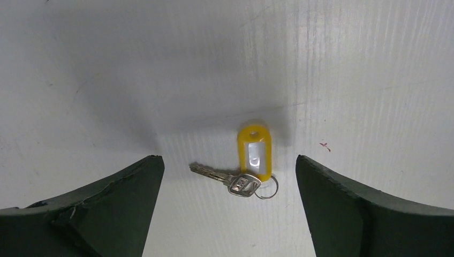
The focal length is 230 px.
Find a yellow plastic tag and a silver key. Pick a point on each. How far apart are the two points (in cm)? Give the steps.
Yellow plastic tag: pixel (254, 136), depth ≈ 15.6 cm
Silver key: pixel (243, 184), depth ≈ 17.7 cm
Gap in the image plane ≈ 3.7 cm
Depth gap = 17.7 - 15.6 = 2.1 cm
Total distance = √(gap in the image plane² + depth gap²) = √(3.7² + 2.1²) = 4.3 cm
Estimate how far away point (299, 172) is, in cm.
14.0
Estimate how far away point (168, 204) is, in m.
0.19
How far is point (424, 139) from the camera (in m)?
0.16
